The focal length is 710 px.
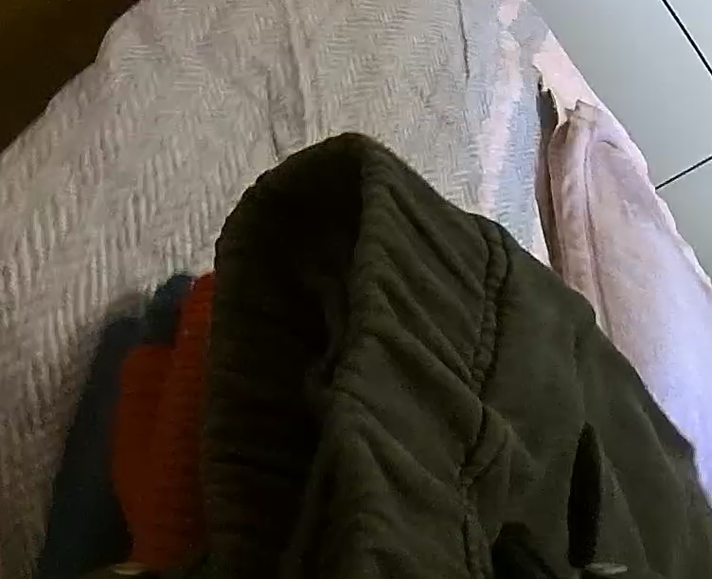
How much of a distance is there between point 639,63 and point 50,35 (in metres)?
1.48

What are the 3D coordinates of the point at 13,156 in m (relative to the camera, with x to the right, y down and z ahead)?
(-0.158, -0.065, 0.297)

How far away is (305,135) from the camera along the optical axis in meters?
0.41

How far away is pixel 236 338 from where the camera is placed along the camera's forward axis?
128 millimetres

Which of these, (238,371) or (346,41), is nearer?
(238,371)

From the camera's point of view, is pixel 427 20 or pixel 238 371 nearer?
pixel 238 371

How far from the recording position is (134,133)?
327 millimetres

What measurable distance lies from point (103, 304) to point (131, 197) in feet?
0.19

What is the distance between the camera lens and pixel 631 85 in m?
1.82

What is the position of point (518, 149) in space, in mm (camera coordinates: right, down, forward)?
(154, -137, 660)

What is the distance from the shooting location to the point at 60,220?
0.927 ft

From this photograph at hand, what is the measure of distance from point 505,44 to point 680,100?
4.371 feet

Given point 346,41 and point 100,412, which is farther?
point 346,41

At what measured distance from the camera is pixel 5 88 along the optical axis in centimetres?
98.2

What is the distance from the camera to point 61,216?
0.28 meters

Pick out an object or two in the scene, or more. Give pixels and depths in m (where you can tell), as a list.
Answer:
- bed (152, 159): 0.326 m
- dark garment (408, 406)

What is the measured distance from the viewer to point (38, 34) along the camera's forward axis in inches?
42.20

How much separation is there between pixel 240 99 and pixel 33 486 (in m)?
0.24
